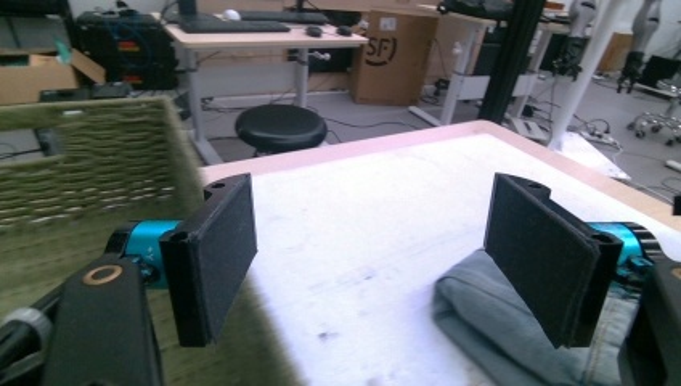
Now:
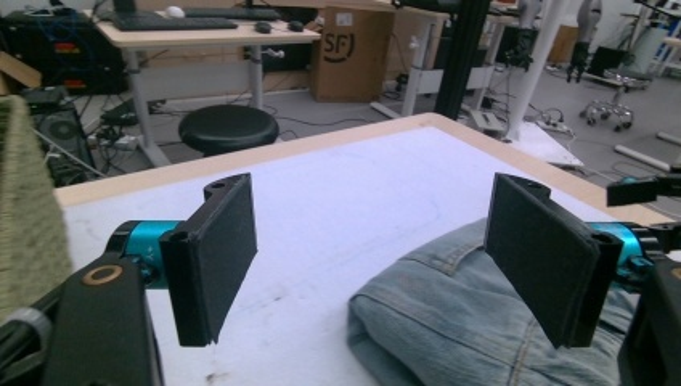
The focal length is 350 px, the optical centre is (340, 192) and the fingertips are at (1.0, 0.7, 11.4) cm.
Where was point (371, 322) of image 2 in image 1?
[460, 300]
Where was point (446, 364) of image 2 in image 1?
[532, 336]
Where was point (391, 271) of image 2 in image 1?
[472, 259]
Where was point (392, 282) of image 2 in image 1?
[477, 268]
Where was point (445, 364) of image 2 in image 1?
[531, 335]
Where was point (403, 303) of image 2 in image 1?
[489, 285]
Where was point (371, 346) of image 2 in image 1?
[456, 321]
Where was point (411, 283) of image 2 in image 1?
[493, 270]
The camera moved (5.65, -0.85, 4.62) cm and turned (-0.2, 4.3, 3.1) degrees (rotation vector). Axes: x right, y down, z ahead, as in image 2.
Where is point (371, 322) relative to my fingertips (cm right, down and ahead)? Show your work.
Match in image 1: (460, 300)
Lens distortion: small
Without the rotation = (460, 300) rotated by (0.2, -4.3, -3.1) degrees = (437, 290)
Disparity in x = 437 − 371 = 66 px
Pixels from centre = 437 − 340 = 97 px
Depth = (focal length × move right − pixels from centre × move ahead) / disparity = (350 × 5.65 − 97 × 4.62) / 66 = (1977.5 − 448.14) / 66 = 1529.36 / 66 = 23.2 cm
Right of the camera = (x − centre x) × depth / focal length = (371 − 340) × 23.2 / 350 = 2.1 cm
Down from the camera = (y − centre y) × depth / focal length = (322 − 192) × 23.2 / 350 = 8.6 cm
Offset = (right, down, depth) − fingertips = (2.1, 8.6, 23.2) − (1.0, 0.7, 11.4) = (1.1, 7.9, 11.8) cm
Would the fingertips close on that exact spot? no
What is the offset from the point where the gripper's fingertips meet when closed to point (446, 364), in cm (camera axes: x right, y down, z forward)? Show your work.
Match in image 1: (532, 336)
Lens distortion: small
Without the rotation = (532, 336) rotated by (0.2, -4.3, -3.1) degrees = (506, 320)
Disparity in x = 506 − 446 = 60 px
Pixels from centre = 506 − 340 = 166 px
Depth = (focal length × move right − pixels from centre × move ahead) / disparity = (350 × 5.65 − 166 × 4.62) / 60 = (1977.5 − 766.92) / 60 = 1210.58 / 60 = 20.2 cm
Right of the camera = (x − centre x) × depth / focal length = (446 − 340) × 20.2 / 350 = 6.1 cm
Down from the camera = (y − centre y) × depth / focal length = (364 − 192) × 20.2 / 350 = 9.9 cm
Offset = (right, down, depth) − fingertips = (6.1, 9.9, 20.2) − (1.0, 0.7, 11.4) = (5.1, 9.2, 8.8) cm
Would the fingertips close on that exact spot? no
